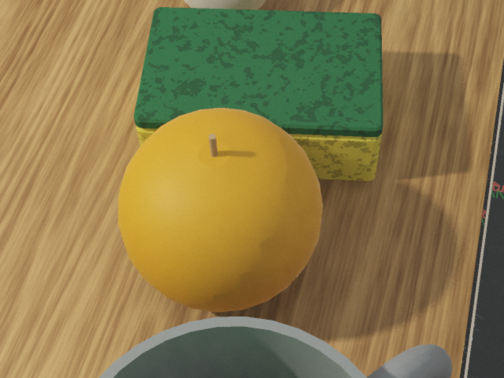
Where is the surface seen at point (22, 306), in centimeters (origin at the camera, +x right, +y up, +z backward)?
(-9.4, -4.8, -34.7)

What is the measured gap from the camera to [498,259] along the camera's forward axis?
327mm

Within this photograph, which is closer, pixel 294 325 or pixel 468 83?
pixel 294 325

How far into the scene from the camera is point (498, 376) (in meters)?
0.301

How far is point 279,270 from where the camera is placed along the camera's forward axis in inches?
11.96

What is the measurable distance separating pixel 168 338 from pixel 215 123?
9.9 centimetres

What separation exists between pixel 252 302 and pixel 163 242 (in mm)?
42

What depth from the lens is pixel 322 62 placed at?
14.35 inches

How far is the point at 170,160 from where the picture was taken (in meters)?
0.299

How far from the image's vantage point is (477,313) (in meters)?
0.315

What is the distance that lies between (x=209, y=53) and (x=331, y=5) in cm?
9.8

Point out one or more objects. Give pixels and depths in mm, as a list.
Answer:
- sponge (272, 78): 360 mm

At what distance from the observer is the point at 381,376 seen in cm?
23.8

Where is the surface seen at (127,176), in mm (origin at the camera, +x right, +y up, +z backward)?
(-45, 4, -311)

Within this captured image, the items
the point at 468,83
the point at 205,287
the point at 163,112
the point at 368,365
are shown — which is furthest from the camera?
the point at 468,83

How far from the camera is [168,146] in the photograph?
30.4 cm

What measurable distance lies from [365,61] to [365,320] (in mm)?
110

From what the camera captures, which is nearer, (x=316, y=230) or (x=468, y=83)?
(x=316, y=230)
